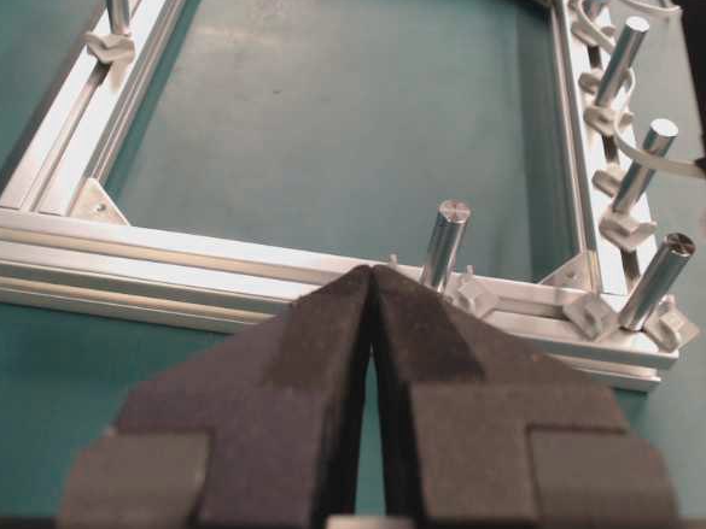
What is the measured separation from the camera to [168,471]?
0.069 meters

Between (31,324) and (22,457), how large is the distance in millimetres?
63

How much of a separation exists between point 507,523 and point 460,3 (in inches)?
20.69

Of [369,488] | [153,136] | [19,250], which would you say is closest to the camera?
[369,488]

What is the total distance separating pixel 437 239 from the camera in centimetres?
30.2

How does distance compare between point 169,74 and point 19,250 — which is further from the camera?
point 169,74

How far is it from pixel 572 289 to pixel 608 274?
2.1 centimetres

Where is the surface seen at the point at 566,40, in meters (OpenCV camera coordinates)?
(0.135, -0.142, 0.486)

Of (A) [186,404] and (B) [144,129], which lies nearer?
(A) [186,404]

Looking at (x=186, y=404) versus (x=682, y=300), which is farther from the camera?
(x=682, y=300)

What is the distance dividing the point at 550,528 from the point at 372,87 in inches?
16.75

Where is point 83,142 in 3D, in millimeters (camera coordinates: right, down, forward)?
(-131, -60, 373)

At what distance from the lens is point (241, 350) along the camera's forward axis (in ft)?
0.313

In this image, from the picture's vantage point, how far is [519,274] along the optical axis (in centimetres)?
38.6

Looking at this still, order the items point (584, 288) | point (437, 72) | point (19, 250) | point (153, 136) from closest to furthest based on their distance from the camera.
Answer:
point (19, 250) < point (584, 288) < point (153, 136) < point (437, 72)

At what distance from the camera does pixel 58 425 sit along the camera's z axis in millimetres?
305

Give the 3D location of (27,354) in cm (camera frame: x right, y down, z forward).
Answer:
(-13.8, 3.8, 32.4)

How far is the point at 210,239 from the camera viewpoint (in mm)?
343

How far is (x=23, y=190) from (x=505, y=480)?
0.326 meters

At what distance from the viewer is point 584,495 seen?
0.068m

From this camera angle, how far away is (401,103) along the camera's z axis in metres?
0.464

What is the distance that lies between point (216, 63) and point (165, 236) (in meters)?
0.170

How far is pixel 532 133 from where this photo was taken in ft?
1.509
